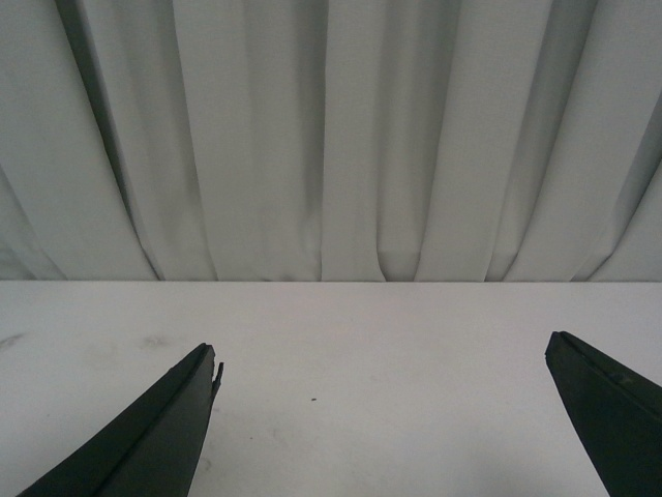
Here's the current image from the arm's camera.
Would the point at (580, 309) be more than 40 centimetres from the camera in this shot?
Yes.

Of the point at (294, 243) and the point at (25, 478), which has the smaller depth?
The point at (25, 478).

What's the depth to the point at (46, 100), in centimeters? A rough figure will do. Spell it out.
Forty-three centimetres.

